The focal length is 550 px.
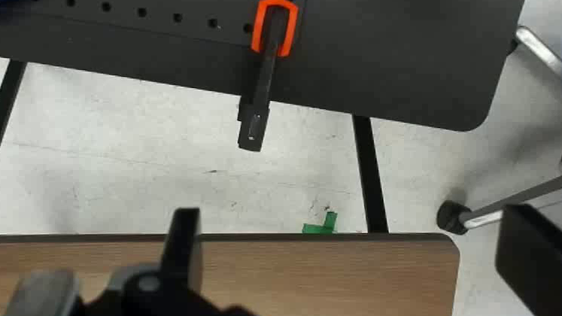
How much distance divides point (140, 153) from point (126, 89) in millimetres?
156

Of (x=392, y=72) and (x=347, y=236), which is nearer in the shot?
(x=392, y=72)

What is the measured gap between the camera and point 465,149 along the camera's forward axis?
126.6cm

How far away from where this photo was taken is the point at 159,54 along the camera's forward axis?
42.4 centimetres

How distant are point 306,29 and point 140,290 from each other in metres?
0.337

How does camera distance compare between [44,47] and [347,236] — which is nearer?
[44,47]

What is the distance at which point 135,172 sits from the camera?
1.302m

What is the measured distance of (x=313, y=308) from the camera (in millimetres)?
496

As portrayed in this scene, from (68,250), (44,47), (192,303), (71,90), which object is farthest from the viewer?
(71,90)

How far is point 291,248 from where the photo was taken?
0.476 meters

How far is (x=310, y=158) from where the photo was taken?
129.6 cm

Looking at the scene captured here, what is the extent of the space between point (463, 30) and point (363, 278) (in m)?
0.222

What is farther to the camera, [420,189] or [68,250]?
[420,189]

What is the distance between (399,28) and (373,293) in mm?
229

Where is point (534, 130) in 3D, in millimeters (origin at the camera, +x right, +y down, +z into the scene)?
(562, -61, 1249)

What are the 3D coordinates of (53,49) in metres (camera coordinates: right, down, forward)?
(-0.175, -0.084, 0.421)

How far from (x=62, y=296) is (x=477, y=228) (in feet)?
4.369

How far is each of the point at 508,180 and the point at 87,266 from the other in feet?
3.505

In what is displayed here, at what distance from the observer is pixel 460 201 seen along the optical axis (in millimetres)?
1312

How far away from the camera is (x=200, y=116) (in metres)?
1.256

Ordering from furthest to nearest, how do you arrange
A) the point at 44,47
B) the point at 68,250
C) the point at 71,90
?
the point at 71,90, the point at 68,250, the point at 44,47

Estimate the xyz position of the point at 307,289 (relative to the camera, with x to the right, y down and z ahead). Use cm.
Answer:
(2.3, 11.7, 49.0)

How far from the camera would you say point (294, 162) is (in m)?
1.299
